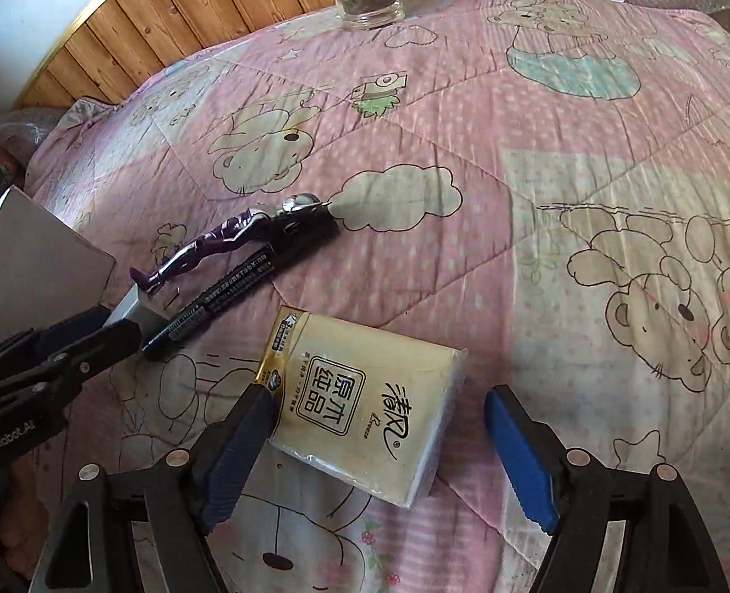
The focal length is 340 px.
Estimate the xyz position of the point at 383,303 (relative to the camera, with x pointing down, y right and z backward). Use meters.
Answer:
(0.003, 0.008, -0.145)

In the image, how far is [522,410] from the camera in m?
0.090

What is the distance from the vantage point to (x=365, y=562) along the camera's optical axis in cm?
10.3

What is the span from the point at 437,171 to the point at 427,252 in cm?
4.9

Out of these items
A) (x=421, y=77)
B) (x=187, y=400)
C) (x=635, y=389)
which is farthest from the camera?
(x=421, y=77)

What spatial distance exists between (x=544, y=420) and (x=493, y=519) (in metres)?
0.042

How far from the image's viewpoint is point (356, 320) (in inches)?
5.75

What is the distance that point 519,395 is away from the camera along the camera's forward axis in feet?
0.373

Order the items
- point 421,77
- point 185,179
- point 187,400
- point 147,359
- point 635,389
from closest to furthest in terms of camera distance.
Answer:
point 635,389, point 187,400, point 147,359, point 421,77, point 185,179

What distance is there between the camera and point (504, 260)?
137 millimetres

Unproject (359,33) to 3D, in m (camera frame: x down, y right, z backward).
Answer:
(-0.263, -0.009, -0.265)

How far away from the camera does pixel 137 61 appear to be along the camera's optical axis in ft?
1.288

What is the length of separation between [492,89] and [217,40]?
46.5cm

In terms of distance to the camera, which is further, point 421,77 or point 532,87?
point 421,77

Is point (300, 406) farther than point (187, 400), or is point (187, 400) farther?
point (187, 400)

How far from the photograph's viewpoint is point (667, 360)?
97 millimetres

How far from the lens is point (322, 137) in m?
0.204

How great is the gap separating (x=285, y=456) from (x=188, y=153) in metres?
0.264

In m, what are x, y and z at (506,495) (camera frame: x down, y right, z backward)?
(0.073, 0.051, -0.100)

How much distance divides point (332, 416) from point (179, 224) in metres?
0.189

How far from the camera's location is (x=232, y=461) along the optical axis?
3.02 inches

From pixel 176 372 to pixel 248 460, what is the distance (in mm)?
106
